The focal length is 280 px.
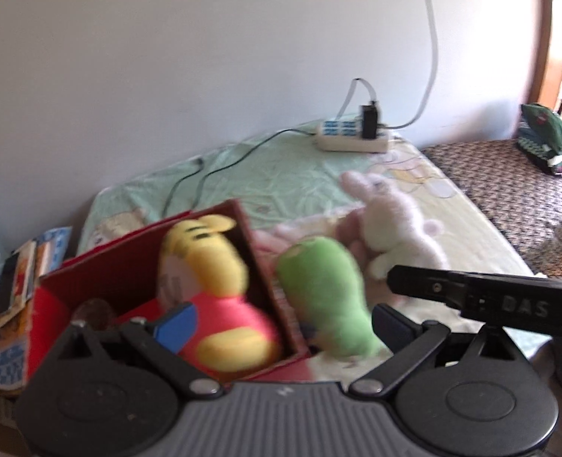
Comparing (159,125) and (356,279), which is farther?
(159,125)

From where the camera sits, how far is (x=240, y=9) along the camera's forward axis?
44.0 cm

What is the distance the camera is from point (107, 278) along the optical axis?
0.974 feet

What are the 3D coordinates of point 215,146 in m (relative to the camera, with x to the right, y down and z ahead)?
(-0.160, -0.200, 0.648)

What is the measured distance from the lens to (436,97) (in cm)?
71.8

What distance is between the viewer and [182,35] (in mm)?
443

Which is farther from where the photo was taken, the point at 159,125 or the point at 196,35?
the point at 159,125

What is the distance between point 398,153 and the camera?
559 millimetres

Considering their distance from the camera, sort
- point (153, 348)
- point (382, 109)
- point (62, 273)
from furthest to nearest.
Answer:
point (382, 109), point (62, 273), point (153, 348)

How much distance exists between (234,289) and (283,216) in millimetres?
263

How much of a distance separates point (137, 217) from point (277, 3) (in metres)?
0.537

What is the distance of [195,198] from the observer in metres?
0.527

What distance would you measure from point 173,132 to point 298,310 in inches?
21.06

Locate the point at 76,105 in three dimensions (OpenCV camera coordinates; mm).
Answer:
(-455, -277, 448)

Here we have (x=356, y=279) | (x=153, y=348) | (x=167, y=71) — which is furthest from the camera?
(x=167, y=71)

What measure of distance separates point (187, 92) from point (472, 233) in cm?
62.6

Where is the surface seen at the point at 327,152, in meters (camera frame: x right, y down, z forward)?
(0.100, -0.165, 0.584)

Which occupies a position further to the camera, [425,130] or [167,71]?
[425,130]

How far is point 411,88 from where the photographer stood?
26.68 inches

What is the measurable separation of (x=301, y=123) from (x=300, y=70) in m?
0.144

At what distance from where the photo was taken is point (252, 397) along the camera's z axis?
56 mm

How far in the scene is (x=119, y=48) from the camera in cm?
41.0

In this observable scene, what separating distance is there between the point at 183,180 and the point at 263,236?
1.086ft
